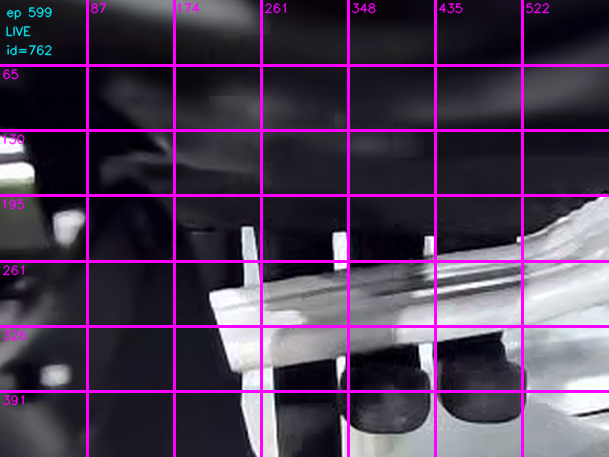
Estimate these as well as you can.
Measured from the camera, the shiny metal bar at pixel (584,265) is 9.6 centimetres away.
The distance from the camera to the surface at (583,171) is 5.9 centimetres.
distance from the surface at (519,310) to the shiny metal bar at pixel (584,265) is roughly 1.4 centimetres
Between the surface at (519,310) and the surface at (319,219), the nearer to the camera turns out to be the surface at (319,219).
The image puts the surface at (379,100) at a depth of 5.1 centimetres.
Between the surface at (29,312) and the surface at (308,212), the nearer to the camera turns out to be the surface at (29,312).
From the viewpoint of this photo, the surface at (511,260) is 9.8 centimetres away.
